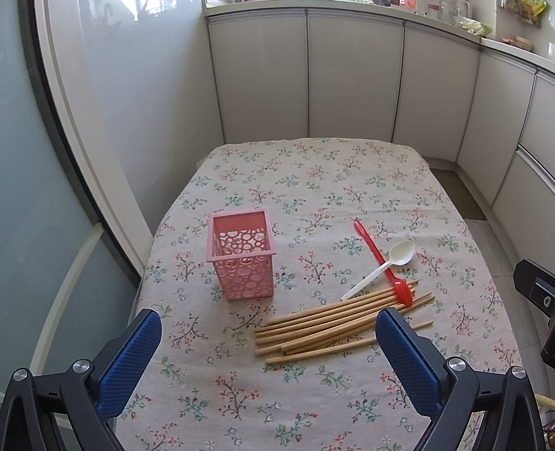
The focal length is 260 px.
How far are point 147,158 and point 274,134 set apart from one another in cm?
69.8

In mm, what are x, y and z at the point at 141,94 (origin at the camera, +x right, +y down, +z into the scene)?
(-330, -325, 512)

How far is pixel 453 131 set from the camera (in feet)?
3.284

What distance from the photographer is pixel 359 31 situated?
0.781m

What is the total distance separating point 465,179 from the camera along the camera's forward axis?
3.518ft

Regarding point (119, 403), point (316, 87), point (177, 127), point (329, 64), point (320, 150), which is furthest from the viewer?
point (316, 87)

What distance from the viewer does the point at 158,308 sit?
0.336 metres

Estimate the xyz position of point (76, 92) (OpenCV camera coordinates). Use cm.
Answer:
(-23.4, -16.1, 20.6)

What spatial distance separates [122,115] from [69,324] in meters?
0.445

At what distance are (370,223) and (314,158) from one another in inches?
9.65

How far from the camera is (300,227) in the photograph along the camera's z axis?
18.12 inches

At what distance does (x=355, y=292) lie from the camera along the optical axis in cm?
34.9

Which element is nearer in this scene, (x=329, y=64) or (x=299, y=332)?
(x=299, y=332)

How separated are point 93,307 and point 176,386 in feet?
0.485

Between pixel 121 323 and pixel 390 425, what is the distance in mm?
394

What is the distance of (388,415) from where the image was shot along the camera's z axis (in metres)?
0.223

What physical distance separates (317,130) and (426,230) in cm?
81.7

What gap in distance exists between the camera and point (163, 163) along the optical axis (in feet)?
2.166

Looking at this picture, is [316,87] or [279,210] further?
[316,87]

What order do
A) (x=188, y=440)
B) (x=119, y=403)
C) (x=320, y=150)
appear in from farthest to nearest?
(x=320, y=150) → (x=188, y=440) → (x=119, y=403)

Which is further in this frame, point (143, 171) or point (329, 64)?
point (329, 64)

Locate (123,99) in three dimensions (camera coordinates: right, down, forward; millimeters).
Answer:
(-337, -283, 448)

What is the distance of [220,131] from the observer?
112.2cm
